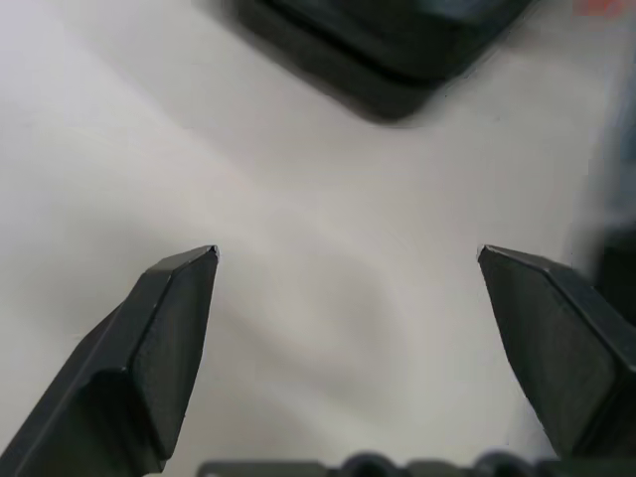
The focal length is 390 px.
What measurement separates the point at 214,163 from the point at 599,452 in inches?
5.98

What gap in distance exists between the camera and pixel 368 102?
0.192m

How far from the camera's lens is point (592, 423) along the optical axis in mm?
63

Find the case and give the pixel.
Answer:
(398, 49)

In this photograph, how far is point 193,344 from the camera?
0.082m

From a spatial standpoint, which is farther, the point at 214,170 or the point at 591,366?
the point at 214,170

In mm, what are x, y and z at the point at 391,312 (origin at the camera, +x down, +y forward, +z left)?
(27, 149, -27)

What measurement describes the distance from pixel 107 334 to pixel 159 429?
0.018 m

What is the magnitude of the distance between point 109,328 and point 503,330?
82mm

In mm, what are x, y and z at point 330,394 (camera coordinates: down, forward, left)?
(51, 131, -4)

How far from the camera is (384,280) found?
0.509ft

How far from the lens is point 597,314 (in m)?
0.065

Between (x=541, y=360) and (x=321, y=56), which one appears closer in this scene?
(x=541, y=360)

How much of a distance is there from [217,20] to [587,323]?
0.669 ft

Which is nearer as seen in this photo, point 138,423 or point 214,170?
point 138,423

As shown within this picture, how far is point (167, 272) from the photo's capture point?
7.5 centimetres

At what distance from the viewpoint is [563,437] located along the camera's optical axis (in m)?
0.070

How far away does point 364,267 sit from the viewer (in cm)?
15.7
